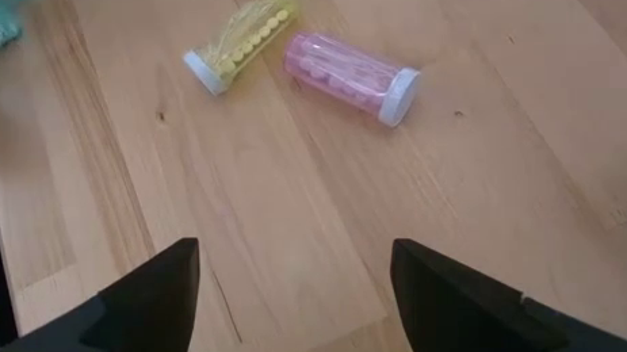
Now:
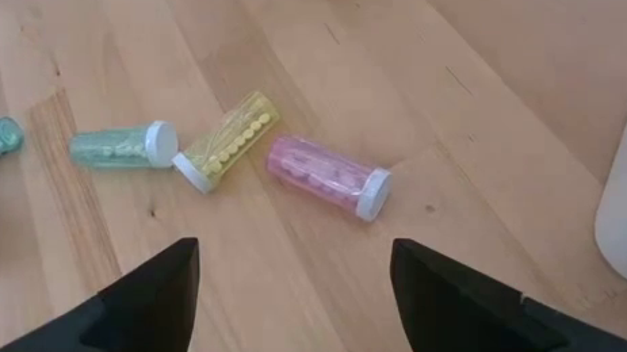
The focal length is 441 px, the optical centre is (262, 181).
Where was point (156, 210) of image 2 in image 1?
[165, 113]
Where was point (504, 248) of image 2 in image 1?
[536, 158]
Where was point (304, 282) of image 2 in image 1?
[319, 189]
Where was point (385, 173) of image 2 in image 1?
[412, 74]
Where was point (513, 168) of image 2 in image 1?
[557, 72]
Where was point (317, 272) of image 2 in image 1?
[333, 179]
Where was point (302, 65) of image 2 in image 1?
out of view
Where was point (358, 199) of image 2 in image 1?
[381, 102]
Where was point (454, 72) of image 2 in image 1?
out of view
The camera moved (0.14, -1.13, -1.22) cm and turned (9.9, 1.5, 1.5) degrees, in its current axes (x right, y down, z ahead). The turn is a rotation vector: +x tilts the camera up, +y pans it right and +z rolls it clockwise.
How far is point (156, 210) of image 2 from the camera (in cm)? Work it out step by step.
Match in image 1: (165, 113)
Lens distortion: small
Corrected for the turn = (165, 113) rotated by (-9.9, -1.5, -1.5) degrees = (153, 192)
Disparity in y = 192 - 210 = -18 px
Pixels from centre = 192 - 181 = 11 px
Depth = (focal length × move down - pixels from centre × move ahead) / disparity = (441 × (-1.13) - 11 × (-1.22)) / (-18) = (-498.33 - (-13.42)) / (-18) = -484.91 / (-18) = 26.9 cm
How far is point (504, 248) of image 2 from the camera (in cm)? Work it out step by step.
Match in image 1: (536, 158)
Lens distortion: small
Corrected for the turn = (536, 158) rotated by (-9.9, -1.5, -1.5) degrees = (522, 227)
Disparity in y = 227 - 248 = -21 px
Pixels from centre = 227 - 181 = 46 px
Depth = (focal length × move down - pixels from centre × move ahead) / disparity = (441 × (-1.13) - 46 × (-1.22)) / (-21) = (-498.33 - (-56.12)) / (-21) = -442.21 / (-21) = 21.1 cm
